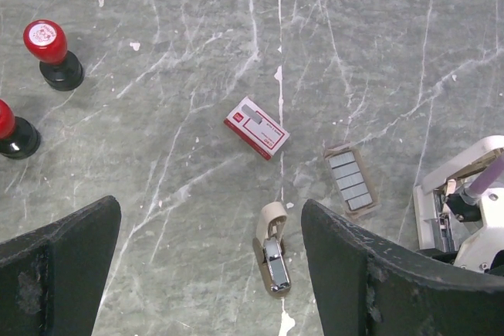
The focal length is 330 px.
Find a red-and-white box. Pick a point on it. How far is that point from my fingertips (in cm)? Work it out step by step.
Where the fingertips would meet: at (209, 205), depth ≈ 14.9 cm
Red-and-white box: at (249, 121), depth ≈ 38.0 cm
Ahead = object depth - fingertip depth = 38.0 - 14.9 = 23.1 cm
Right of the fingertips ≈ 3.6 cm
Down from the fingertips ≈ -6.8 cm
Distance = sqrt(ahead^2 + right^2 + down^2) = sqrt(23.1^2 + 3.6^2 + (-6.8)^2) = 24.3 cm
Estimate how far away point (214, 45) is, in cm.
41.4
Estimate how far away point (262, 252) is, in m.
0.351
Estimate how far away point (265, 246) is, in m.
0.344
